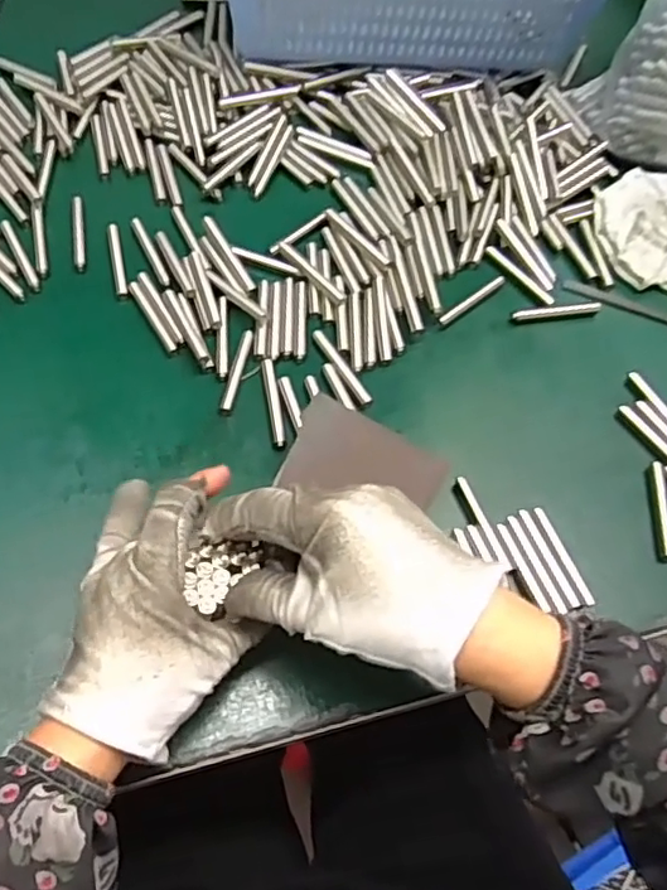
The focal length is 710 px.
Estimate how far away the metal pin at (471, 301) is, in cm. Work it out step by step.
Endpoints: (438, 325), (504, 279)
Real size: about 5.1 cm
Apparent size = sqrt((504 - 438)^2 + (325 - 279)^2) = 80 px
Distance = focal length * real size / apparent size = 710 * 5.1 / 80 = 45.3 cm
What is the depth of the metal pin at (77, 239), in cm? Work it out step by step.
Endpoints: (77, 195), (80, 272)
Real size: about 5.0 cm
Apparent size = sqrt((80 - 77)^2 + (272 - 195)^2) = 77 px
Distance = focal length * real size / apparent size = 710 * 5.0 / 77 = 46.1 cm
